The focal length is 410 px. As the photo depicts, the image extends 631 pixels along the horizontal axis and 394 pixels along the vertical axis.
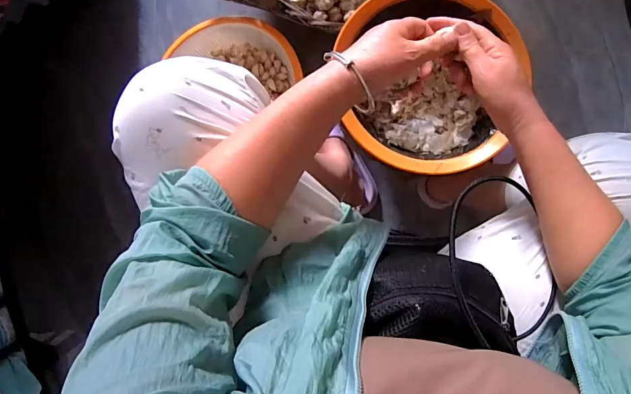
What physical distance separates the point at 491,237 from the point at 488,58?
0.670ft

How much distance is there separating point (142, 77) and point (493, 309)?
0.408 metres

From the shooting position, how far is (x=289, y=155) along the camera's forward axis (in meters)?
0.349

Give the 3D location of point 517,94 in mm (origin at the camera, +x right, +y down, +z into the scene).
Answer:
(184, -102, 346)

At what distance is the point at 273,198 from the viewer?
36.0 cm

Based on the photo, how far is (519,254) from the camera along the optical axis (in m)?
0.407

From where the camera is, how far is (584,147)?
1.300 feet

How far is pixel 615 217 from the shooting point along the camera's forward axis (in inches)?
12.52

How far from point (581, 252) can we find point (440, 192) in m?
0.424

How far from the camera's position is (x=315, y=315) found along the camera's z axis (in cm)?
26.7

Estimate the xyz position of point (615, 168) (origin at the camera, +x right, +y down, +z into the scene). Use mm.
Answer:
(310, -39, 350)

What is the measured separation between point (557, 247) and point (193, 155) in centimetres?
35.6

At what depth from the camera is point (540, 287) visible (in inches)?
15.04

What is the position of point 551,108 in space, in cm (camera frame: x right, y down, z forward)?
(48.9, -20.4, 76.0)

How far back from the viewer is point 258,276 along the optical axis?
0.393 meters

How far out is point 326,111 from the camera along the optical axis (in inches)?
13.83

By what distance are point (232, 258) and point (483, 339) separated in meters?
0.225
